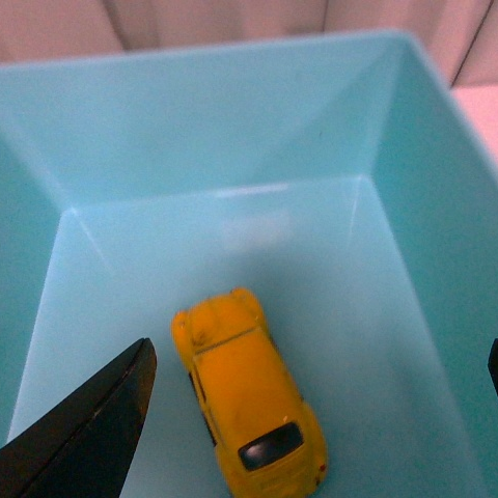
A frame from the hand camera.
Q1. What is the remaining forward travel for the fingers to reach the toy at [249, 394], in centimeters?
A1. 4.3 centimeters

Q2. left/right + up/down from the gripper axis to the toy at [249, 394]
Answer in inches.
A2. 0.8 inches left, 2.7 inches down

